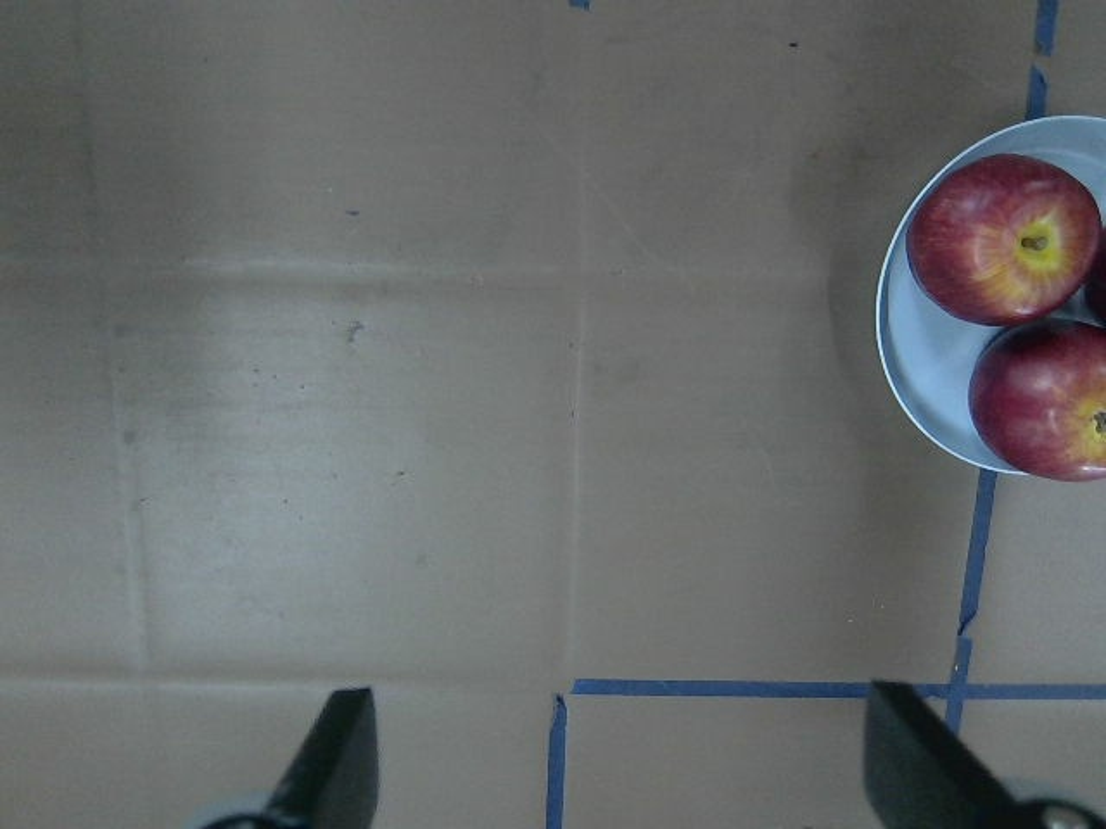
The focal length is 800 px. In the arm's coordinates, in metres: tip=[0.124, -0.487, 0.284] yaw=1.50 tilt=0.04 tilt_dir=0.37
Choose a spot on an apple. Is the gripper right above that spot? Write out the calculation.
Apple: pixel (1004, 234)
Going straight down, the gripper lands at: (573, 450)
Gap right in the picture: about 0.191 m
Gap up in the picture: about 0.106 m
Picture right, in the arm's axes = (cos(yaw), sin(yaw)) = (cos(1.50), sin(1.50)) = (0.071, 0.997)
Picture up, in the arm's axes = (-sin(yaw), cos(yaw)) = (-0.997, 0.071)
Move = gap right * picture right + gap up * picture up = 0.191 * (0.071, 0.997) + 0.106 * (-0.997, 0.071) = (-0.092, 0.198) m
New position = tip + move = (0.124, -0.487) + (-0.092, 0.198) = (0.032, -0.289) m
Distance to move = sqrt((-0.092)^2 + 0.198^2) = 0.218 m
Lined up (within 0.02 m)? 0.218 >= 0.02, so no
